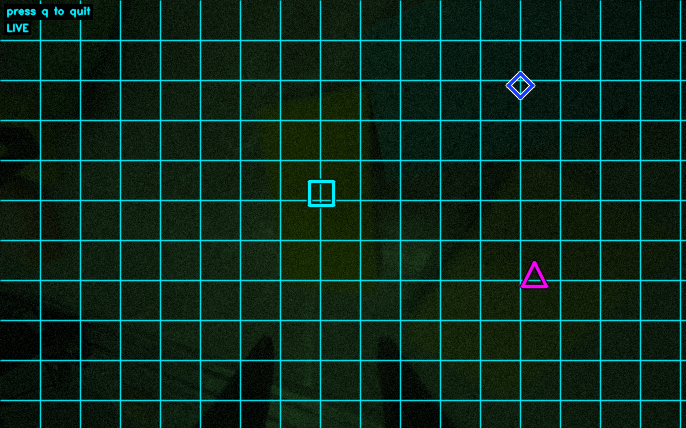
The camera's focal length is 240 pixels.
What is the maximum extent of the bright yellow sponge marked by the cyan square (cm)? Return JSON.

{"result_cm": 11.4}

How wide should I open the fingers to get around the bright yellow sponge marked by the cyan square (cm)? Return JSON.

{"result_cm": 6.6}

